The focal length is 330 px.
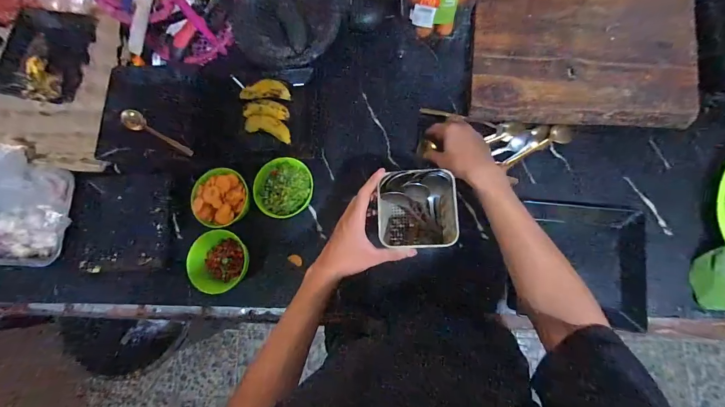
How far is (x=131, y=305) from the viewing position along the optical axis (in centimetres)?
68.5

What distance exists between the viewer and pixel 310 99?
67.9 cm

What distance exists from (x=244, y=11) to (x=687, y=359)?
1820mm

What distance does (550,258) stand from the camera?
16.38 inches

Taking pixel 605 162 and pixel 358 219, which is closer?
pixel 358 219

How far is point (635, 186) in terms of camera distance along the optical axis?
0.583 meters

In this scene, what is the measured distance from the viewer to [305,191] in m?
0.616

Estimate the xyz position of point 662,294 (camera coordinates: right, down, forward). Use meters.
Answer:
(0.486, 0.147, 0.537)

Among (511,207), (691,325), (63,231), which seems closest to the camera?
(511,207)

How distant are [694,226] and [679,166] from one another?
4.06 inches

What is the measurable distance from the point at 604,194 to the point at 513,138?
0.598ft

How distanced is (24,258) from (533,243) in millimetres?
956

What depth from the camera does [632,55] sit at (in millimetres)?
583

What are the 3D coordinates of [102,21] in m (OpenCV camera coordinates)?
(-0.552, -0.388, 0.706)

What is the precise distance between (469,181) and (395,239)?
18.3 cm

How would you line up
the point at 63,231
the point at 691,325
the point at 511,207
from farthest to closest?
the point at 63,231 > the point at 691,325 > the point at 511,207

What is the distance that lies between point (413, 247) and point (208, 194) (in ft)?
1.243

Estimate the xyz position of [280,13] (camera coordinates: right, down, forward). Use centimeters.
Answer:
(-16.5, -38.1, 66.4)

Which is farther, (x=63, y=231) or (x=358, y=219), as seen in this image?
(x=63, y=231)

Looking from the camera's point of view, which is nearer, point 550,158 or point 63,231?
point 550,158

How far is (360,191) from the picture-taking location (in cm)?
50.5

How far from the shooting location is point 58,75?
674 mm

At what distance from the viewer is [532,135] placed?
616 mm
